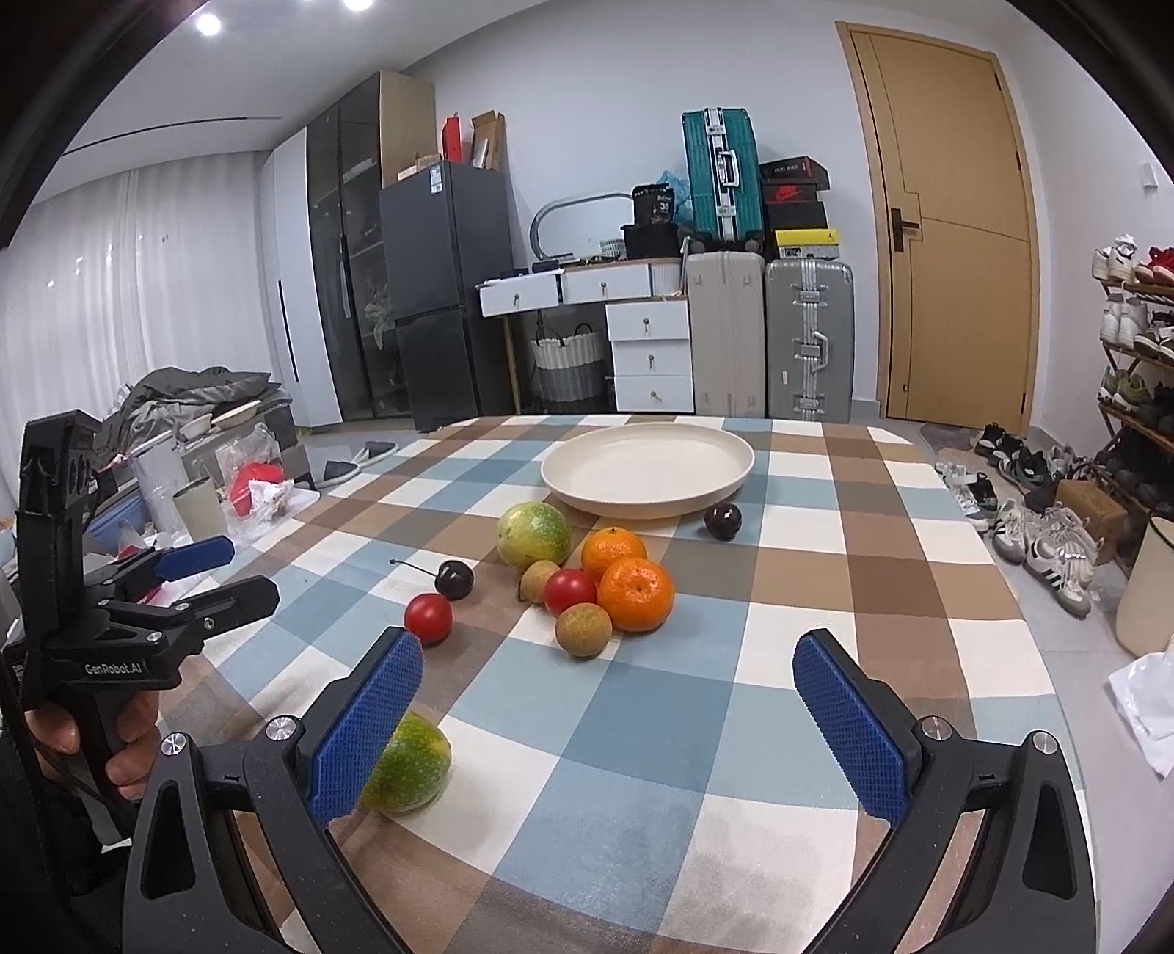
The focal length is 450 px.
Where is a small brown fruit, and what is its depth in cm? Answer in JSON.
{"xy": [580, 627], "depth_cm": 22.0}
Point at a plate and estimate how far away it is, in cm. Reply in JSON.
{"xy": [629, 472], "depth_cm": 44.2}
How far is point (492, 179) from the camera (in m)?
1.953
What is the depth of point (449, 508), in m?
0.416
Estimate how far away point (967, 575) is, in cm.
23.4
